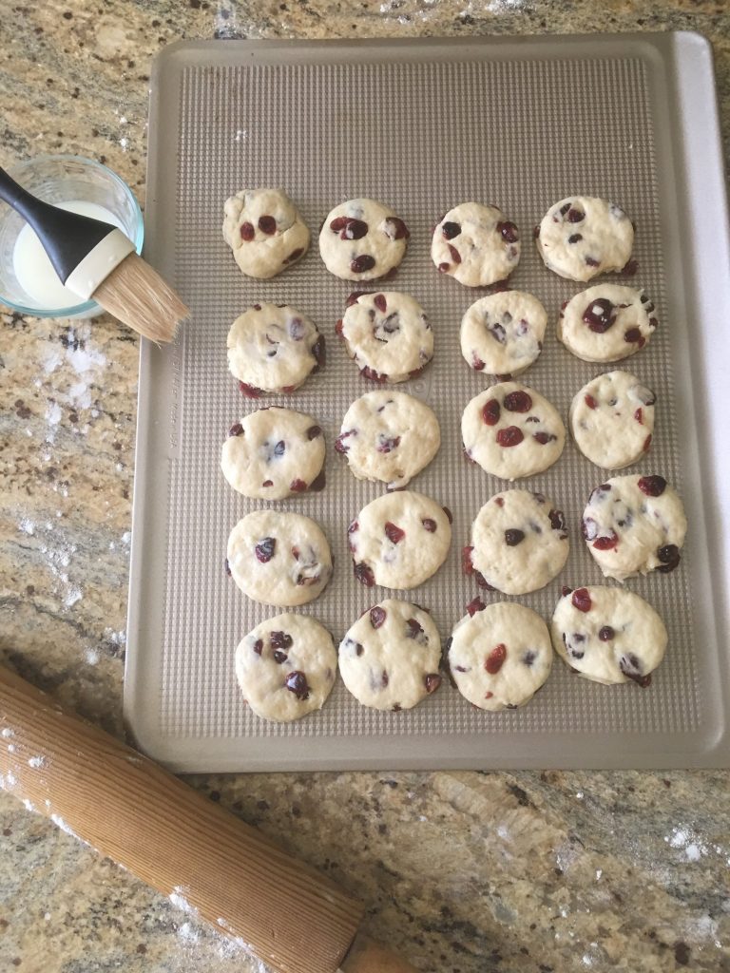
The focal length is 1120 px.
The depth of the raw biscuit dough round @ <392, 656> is 62.7 centimeters.
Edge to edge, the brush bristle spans 3.4 centimeters.
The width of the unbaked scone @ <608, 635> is 6.6 centimeters.
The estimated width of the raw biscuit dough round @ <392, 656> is 6.3 centimeters.
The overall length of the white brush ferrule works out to 4.3 centimeters.
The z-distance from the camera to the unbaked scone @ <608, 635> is 62.8 centimeters.
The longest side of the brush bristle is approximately 5.0 centimeters.
